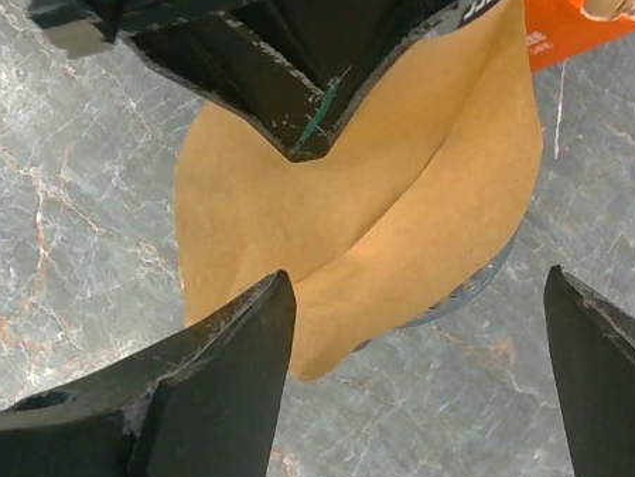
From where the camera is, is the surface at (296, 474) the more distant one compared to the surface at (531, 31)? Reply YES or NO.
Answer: YES
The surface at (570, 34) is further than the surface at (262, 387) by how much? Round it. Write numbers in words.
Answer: Sixteen centimetres
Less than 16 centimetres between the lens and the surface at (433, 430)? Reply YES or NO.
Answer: NO
